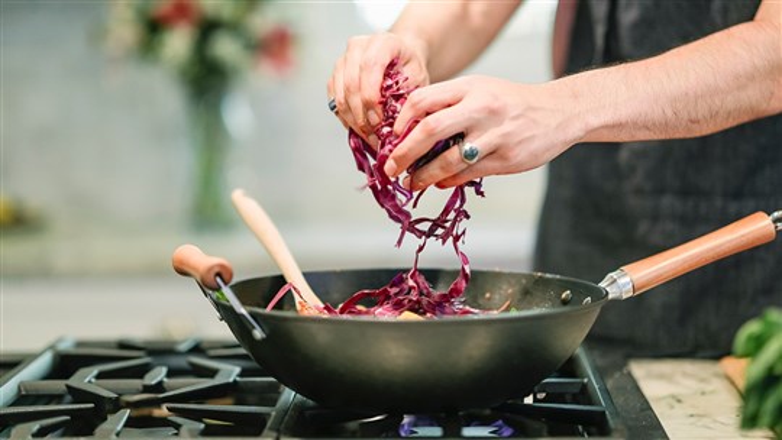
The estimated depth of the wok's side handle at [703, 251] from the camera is 1.40 m.
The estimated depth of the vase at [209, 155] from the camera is 2.91 m.
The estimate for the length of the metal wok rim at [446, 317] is 0.30 m.
